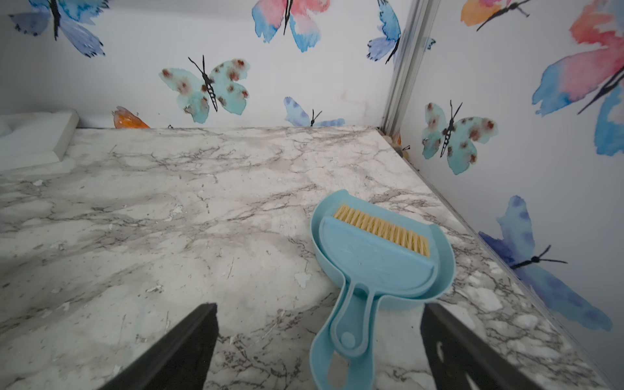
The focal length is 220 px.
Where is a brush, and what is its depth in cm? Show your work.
Location: (381, 229)
Edge pixels: (338, 209), (428, 247)
Size in the image = √((428 - 338)² + (247 - 209)²) = 98 px
Actual size ≈ 10.1 cm
Depth = focal length · actual size / size in the image = 220 · 10.1 / 98 = 22.7 cm
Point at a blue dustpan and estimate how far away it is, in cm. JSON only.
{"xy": [442, 269], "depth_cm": 20.3}
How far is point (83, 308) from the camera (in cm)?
16.7
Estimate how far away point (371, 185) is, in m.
0.315
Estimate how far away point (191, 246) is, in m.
0.214
